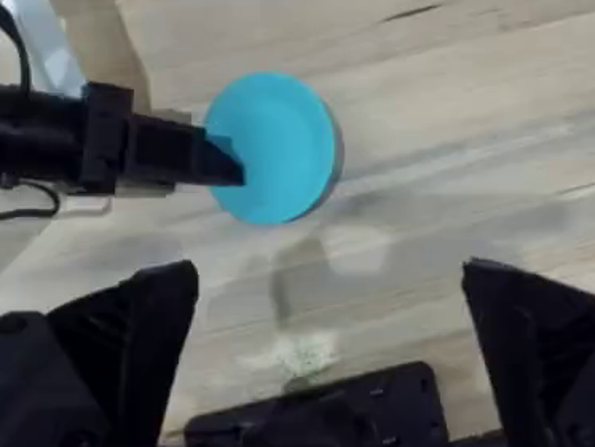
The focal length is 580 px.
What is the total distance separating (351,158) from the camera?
470 millimetres

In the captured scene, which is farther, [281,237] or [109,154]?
[281,237]

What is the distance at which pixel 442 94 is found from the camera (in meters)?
0.471

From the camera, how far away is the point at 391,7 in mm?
474

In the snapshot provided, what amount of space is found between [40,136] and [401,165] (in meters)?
0.262

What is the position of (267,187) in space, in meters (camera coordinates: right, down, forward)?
(-0.022, -0.027, 0.439)

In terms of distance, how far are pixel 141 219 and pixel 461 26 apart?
0.302 m

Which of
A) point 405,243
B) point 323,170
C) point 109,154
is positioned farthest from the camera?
point 405,243

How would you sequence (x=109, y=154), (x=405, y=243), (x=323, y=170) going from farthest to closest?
(x=405, y=243), (x=323, y=170), (x=109, y=154)

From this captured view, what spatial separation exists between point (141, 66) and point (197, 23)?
0.057m

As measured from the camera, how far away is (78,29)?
478mm

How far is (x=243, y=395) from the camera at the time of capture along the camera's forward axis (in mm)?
465

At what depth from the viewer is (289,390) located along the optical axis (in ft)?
1.522

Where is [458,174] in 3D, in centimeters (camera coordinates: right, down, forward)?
(13.1, -3.9, 46.8)

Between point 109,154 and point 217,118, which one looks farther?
point 217,118

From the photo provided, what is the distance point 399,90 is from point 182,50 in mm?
177

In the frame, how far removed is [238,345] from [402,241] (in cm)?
15.5

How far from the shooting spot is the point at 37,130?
0.350m

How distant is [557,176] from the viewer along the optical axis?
46.7 cm

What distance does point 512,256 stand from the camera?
0.465 metres

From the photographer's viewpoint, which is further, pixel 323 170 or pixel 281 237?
pixel 281 237

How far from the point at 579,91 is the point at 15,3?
1.360 feet

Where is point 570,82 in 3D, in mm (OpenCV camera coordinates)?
(223, -116, 470)
